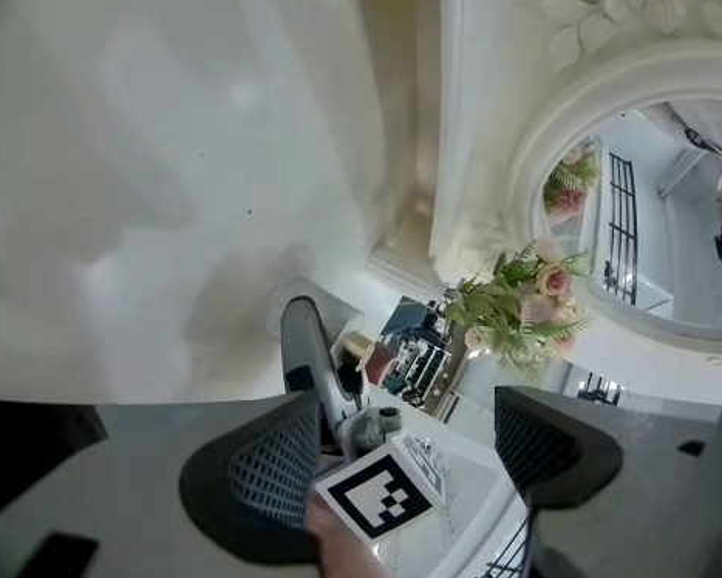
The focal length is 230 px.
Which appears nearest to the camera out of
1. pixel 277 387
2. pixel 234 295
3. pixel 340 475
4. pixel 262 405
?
pixel 262 405

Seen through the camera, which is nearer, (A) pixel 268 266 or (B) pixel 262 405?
(B) pixel 262 405

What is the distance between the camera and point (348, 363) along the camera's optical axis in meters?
0.216

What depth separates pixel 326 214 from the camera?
220 millimetres

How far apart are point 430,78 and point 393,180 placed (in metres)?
0.135

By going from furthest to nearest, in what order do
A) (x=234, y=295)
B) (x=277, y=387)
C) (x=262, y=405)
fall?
(x=277, y=387) → (x=234, y=295) → (x=262, y=405)

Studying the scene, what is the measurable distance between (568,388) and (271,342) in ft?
10.360

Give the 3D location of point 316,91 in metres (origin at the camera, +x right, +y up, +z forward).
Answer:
(-0.037, 0.135, 0.134)

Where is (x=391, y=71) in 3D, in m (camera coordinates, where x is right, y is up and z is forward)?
(0.021, 0.210, 0.173)

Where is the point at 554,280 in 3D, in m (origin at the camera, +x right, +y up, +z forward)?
(0.200, 0.007, 0.193)

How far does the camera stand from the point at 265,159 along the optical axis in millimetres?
137

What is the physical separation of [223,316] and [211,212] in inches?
3.28

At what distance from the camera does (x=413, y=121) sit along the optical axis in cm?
25.2

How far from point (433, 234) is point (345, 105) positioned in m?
0.179

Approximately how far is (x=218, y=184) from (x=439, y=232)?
0.244 m

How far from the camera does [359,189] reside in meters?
0.243

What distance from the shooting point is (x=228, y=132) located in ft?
0.355

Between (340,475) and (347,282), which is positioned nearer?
(340,475)

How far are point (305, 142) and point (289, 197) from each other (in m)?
0.042

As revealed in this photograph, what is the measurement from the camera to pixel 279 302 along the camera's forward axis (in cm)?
21.1

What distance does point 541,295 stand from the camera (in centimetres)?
20.4

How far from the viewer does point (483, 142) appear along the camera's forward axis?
22.1 cm

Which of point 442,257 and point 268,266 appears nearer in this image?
point 268,266
